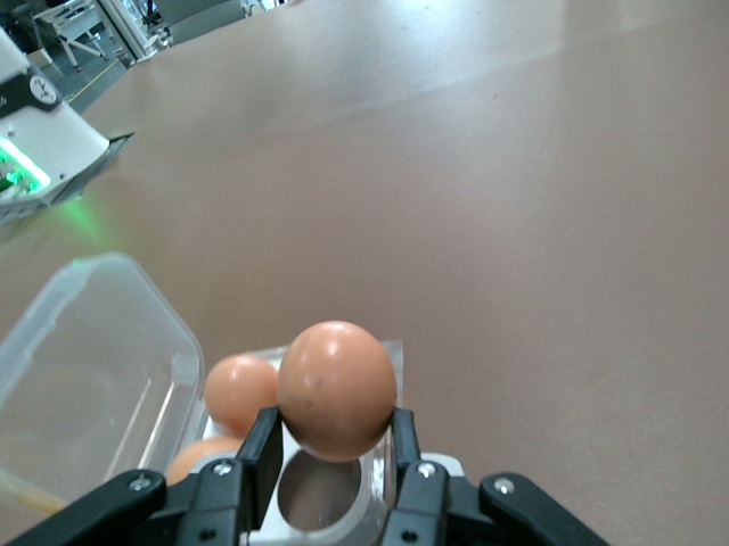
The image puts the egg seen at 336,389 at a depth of 150 mm.
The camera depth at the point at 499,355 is 246 mm.
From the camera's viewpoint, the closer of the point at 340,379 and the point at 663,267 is the point at 340,379.
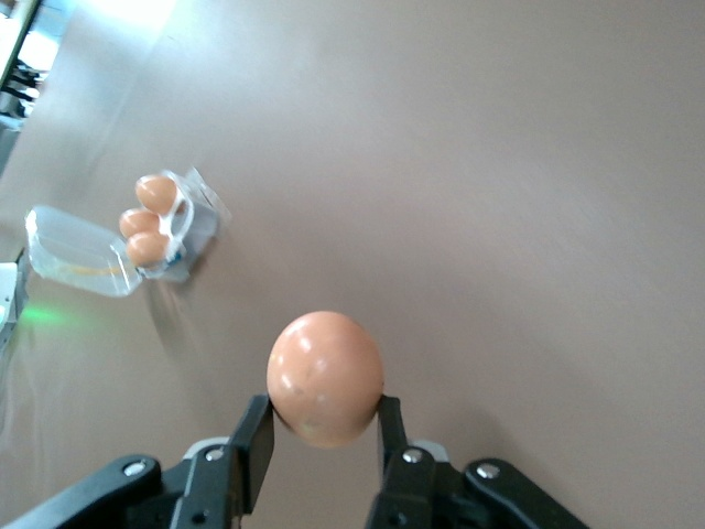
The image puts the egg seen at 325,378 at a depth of 150 mm.
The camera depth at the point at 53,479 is 552 mm.
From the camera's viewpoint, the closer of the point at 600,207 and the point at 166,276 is the point at 600,207.
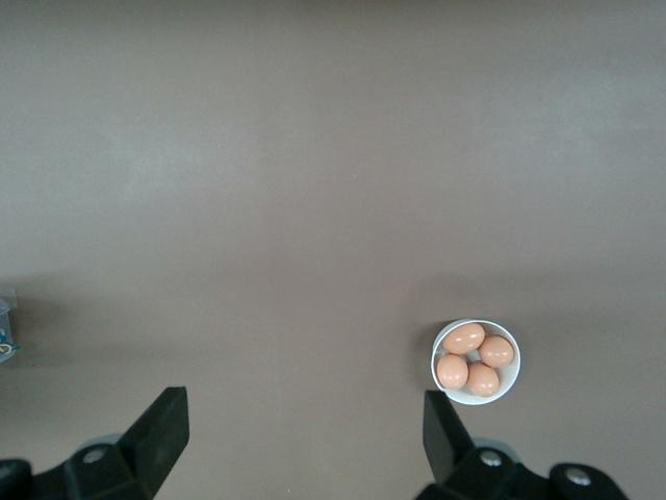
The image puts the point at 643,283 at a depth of 564 mm.
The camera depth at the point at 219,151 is 551 mm.
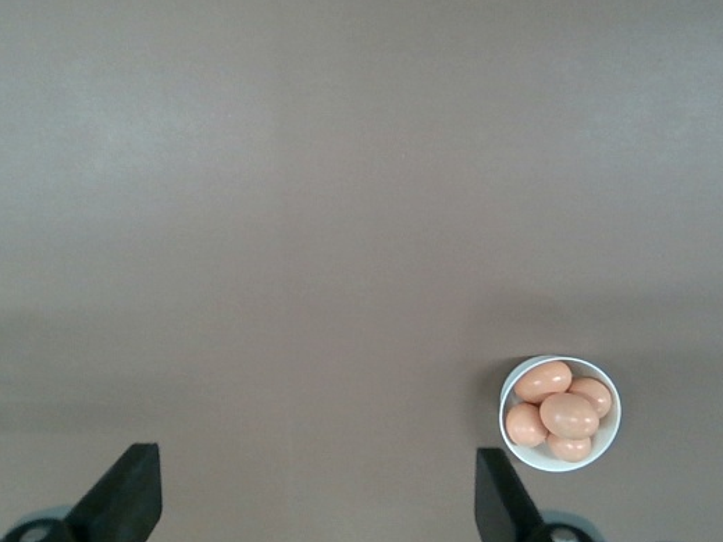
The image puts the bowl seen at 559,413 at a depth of 507 mm.
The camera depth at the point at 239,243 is 558 mm.
